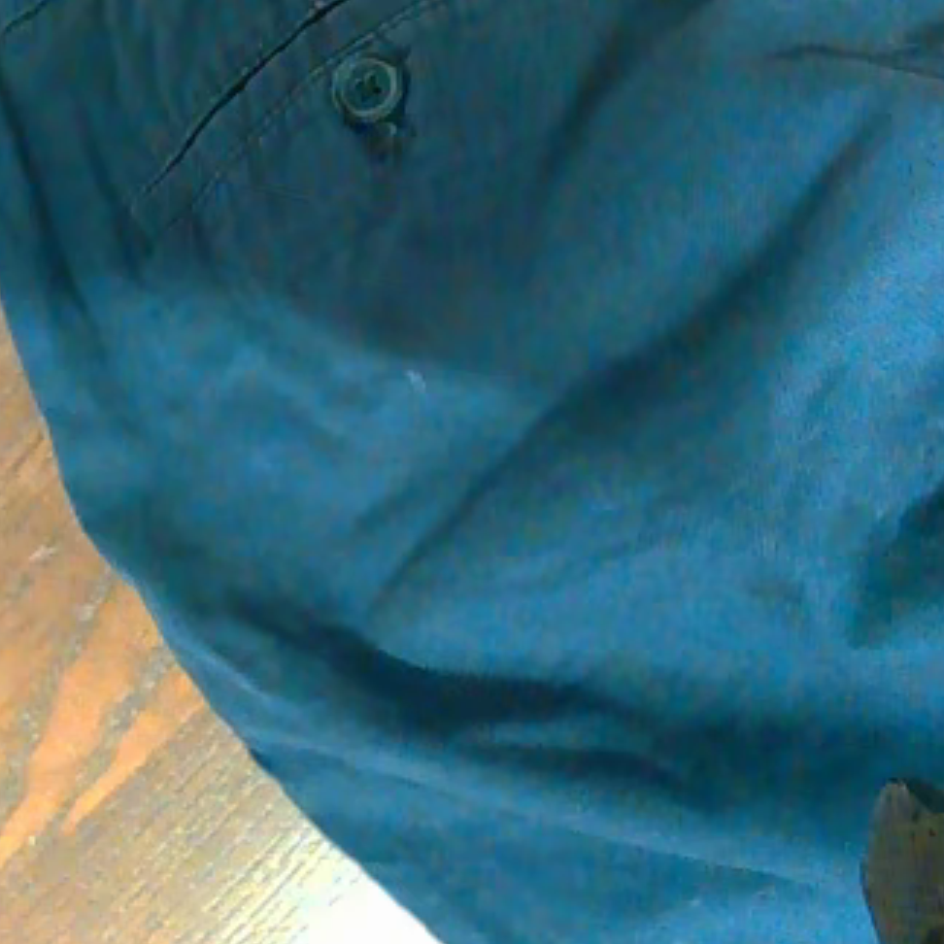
How much approach distance remains between the fingertips and the navy garment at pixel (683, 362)?
=> 0.106 meters.
Sideways adjustment for the navy garment?
=> Right 0.055 meters.
